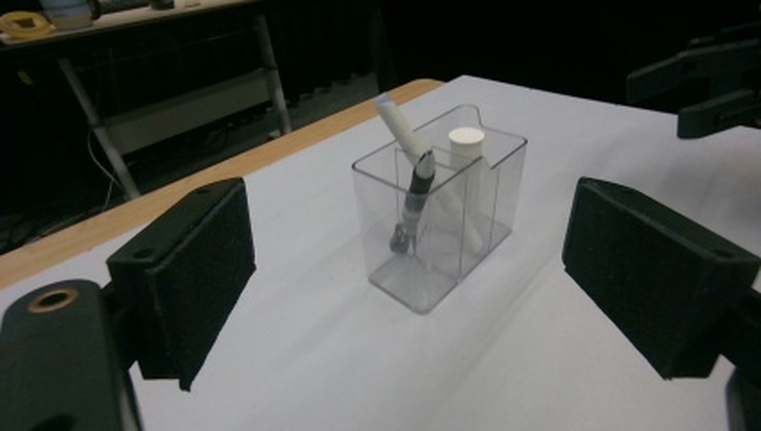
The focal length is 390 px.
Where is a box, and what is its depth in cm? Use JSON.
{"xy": [463, 225], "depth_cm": 26.5}
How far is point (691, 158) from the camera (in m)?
0.408
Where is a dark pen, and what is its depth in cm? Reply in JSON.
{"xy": [404, 230], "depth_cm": 23.9}
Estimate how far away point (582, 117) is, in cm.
51.3
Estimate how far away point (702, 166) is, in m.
0.394
